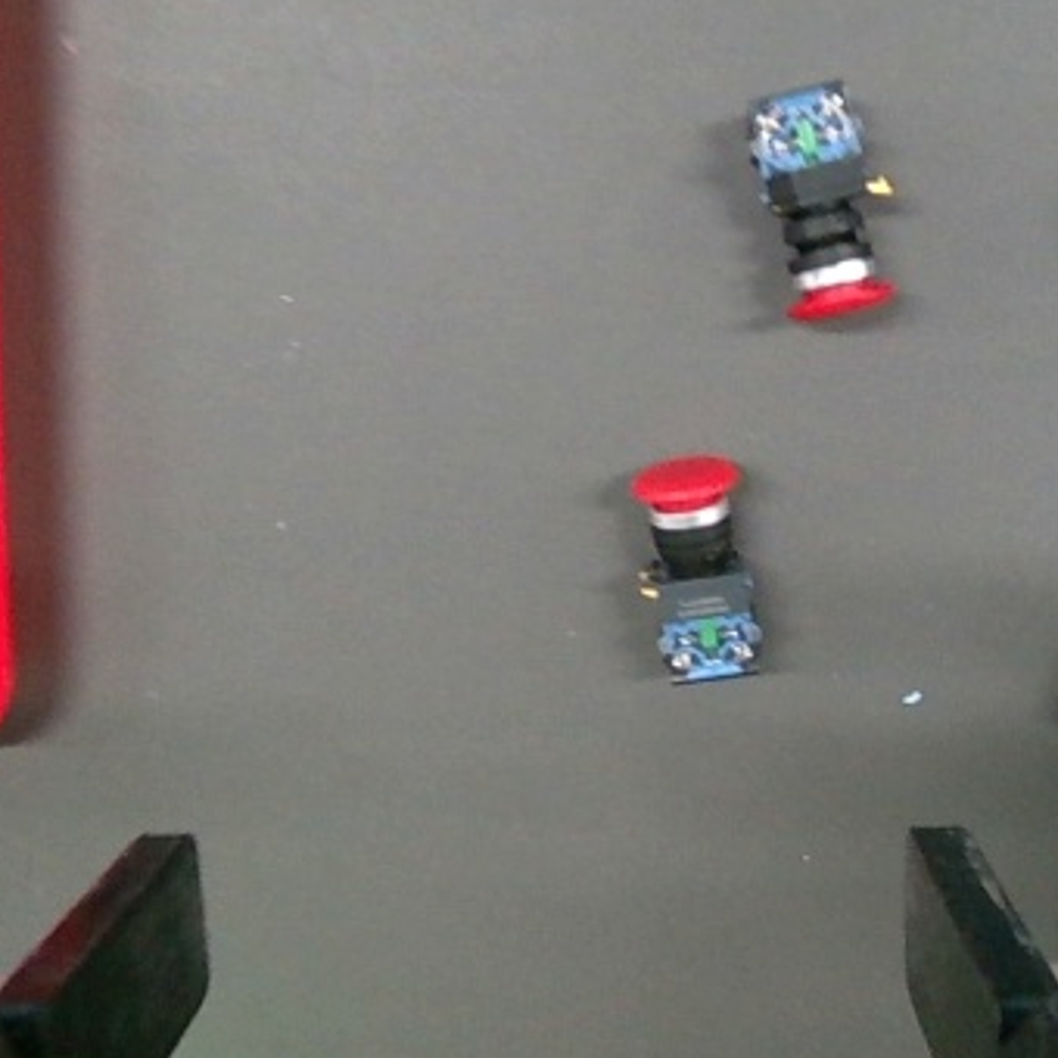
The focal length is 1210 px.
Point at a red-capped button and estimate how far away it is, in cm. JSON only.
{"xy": [676, 486], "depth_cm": 42.6}
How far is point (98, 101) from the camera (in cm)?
42.9
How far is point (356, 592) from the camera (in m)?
0.467
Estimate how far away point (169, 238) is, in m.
0.439
